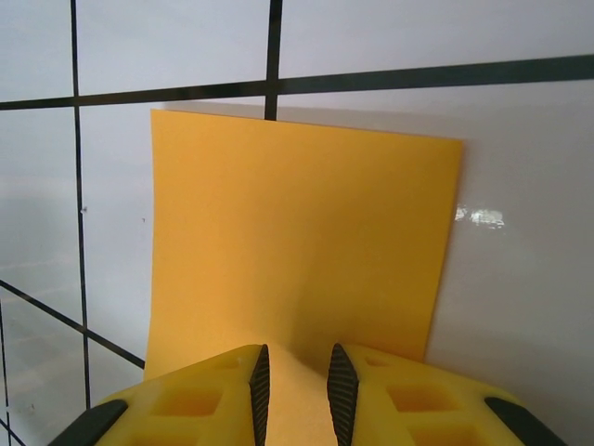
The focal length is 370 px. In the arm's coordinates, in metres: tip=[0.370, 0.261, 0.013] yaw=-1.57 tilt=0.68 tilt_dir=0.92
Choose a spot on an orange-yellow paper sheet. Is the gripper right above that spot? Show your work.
Orange-yellow paper sheet: pixel (302, 234)
Where the gripper would land: (313, 356)
Offset right in the picture ≈ -0.002 m
Offset up in the picture ≈ 0.032 m
Picture right, in the arm's axes = (cos(yaw), sin(yaw)) = (cos(-1.57), sin(-1.57)) = (0.001, -1.000)
Picture up, in the arm's axes = (-sin(yaw), cos(yaw)) = (1.000, 0.001)
Move = offset right · picture right + offset up · picture up = -0.002 · (0.001, -1.000) + 0.032 · (1.000, 0.001) = (0.032, 0.002) m
Goal = tip + move = (0.370, 0.261) + (0.032, 0.002) = (0.402, 0.263) m
Distance to move = √(0.032² + 0.002²) = 0.032 m
Lined up (within 0.02 m)? 0.032 ≥ 0.02, so no
